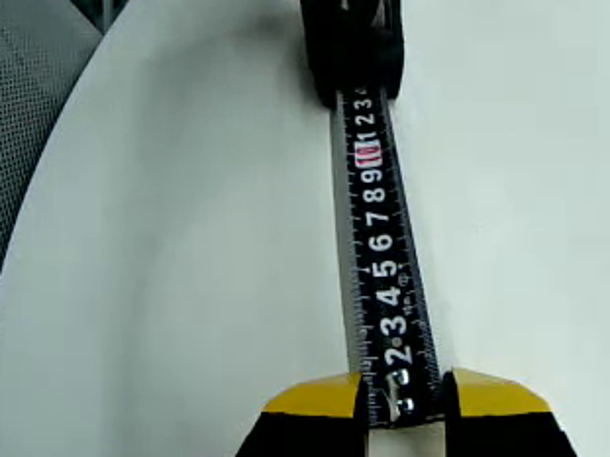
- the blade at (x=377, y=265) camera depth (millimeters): 141
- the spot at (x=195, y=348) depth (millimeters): 147
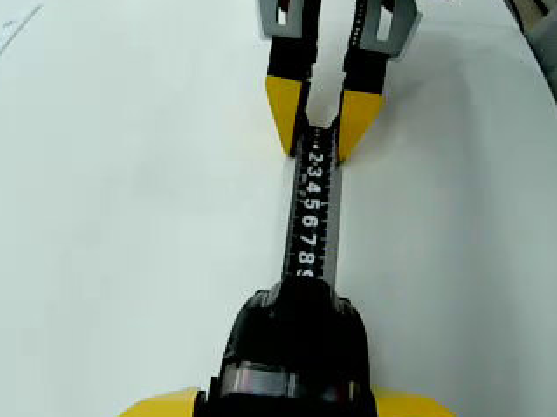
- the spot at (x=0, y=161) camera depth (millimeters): 240
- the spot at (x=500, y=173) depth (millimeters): 215
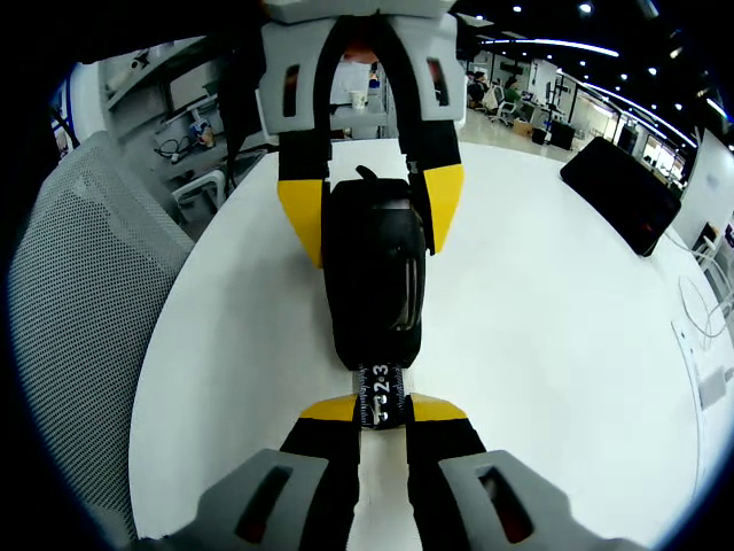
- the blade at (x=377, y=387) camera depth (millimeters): 118
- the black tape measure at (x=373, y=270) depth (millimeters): 94
